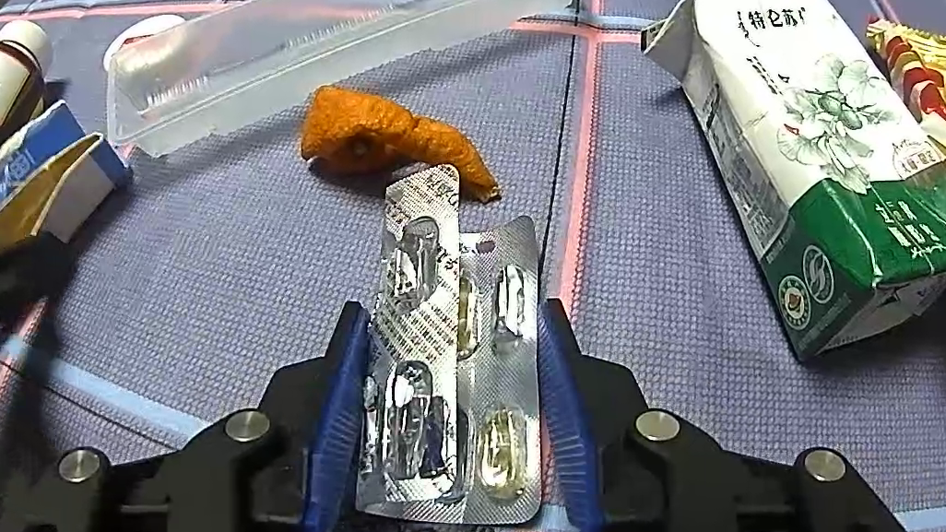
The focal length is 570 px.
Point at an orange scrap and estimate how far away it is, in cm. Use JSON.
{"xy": [353, 133], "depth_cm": 14.1}
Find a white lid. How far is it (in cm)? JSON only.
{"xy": [30, 37], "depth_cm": 17.6}
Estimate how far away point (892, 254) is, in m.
0.089
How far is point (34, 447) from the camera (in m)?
0.107
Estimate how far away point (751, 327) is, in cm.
12.4
